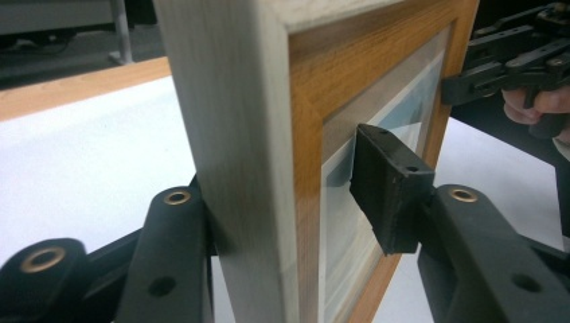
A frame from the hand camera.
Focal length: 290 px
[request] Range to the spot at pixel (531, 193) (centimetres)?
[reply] It's 37.1 centimetres away.
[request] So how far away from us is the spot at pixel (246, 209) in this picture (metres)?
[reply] Somewhere near 0.064 metres.
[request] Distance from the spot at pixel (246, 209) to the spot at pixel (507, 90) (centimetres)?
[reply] About 28.7 centimetres, straight-line.
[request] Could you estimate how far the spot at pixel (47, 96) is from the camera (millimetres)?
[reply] About 348 millimetres.
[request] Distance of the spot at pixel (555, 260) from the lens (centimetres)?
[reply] Close to 6.1 centimetres.
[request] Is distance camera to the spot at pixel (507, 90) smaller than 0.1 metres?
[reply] Nope.
